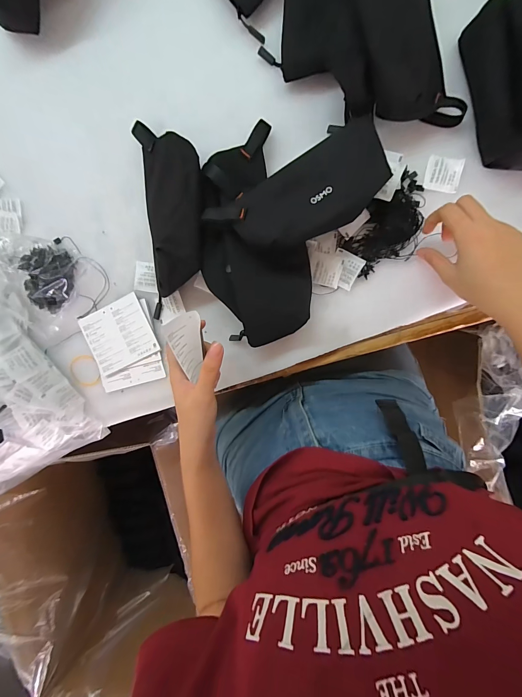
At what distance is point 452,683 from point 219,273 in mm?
375

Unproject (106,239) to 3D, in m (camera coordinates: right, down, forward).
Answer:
(-0.225, -0.158, 0.444)

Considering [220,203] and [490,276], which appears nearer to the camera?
[490,276]

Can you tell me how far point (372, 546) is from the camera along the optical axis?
0.740 feet

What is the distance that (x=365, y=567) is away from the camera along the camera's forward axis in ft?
0.715

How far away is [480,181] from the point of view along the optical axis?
1.200 feet

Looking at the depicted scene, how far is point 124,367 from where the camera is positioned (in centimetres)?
44.9

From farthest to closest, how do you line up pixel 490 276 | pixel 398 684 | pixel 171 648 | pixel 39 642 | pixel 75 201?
pixel 39 642 → pixel 75 201 → pixel 490 276 → pixel 171 648 → pixel 398 684

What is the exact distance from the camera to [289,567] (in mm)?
236

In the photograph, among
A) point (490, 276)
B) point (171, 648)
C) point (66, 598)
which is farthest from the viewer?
point (66, 598)

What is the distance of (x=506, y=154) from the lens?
0.344m

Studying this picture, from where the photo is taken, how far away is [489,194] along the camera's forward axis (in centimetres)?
36.1

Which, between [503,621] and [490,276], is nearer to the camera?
[503,621]

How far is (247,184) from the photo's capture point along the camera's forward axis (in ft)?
1.232

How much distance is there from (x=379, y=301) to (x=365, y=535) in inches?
10.84

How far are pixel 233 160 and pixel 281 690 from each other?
47.4 centimetres

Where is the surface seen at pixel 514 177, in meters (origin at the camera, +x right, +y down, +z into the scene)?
(0.299, -0.201, 0.359)

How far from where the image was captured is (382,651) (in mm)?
184

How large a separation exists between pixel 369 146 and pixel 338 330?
21.5cm

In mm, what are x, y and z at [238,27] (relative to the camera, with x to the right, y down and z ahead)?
(-29, -407, 387)

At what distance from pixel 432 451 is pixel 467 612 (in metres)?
0.184

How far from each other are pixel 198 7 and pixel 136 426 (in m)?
0.719

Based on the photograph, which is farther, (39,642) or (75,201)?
(39,642)
